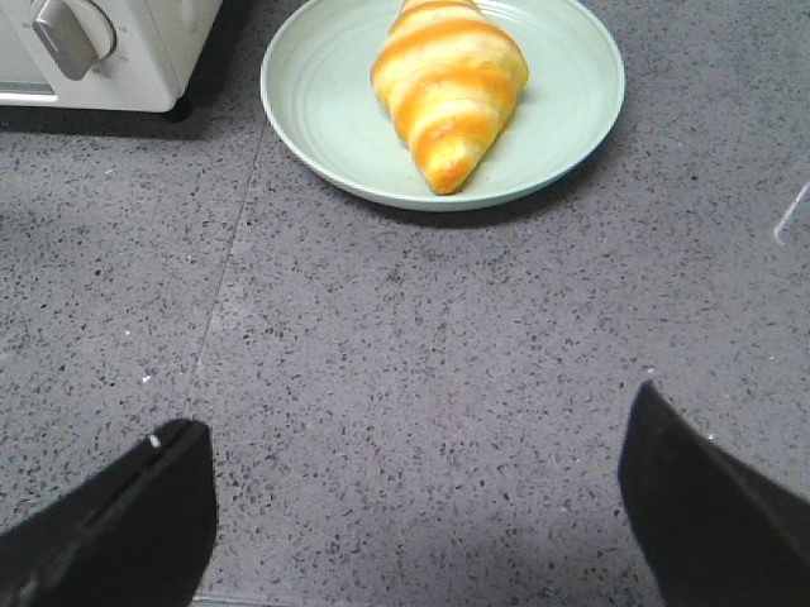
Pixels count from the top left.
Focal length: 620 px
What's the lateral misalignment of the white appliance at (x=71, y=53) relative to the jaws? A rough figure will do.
15 centimetres to the left

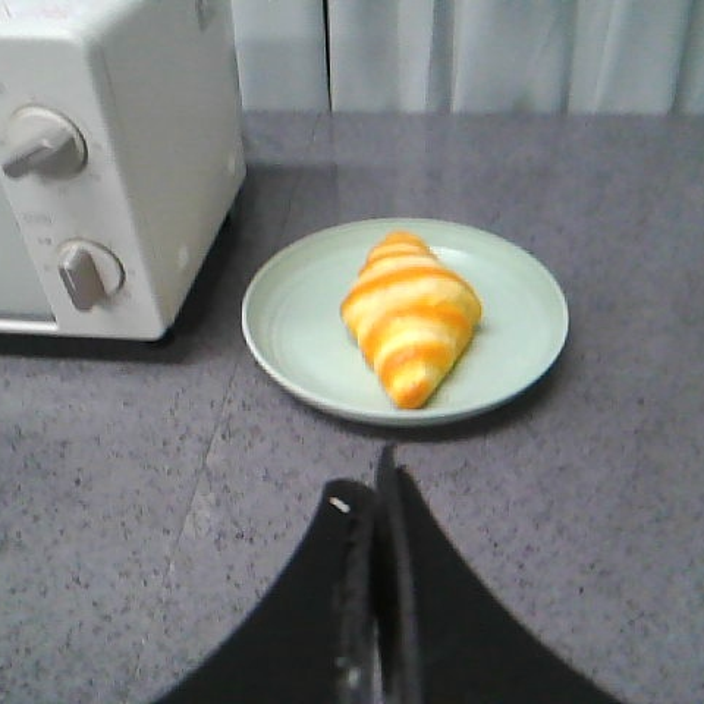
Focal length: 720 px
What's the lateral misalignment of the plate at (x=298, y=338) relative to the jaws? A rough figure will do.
4 centimetres to the left

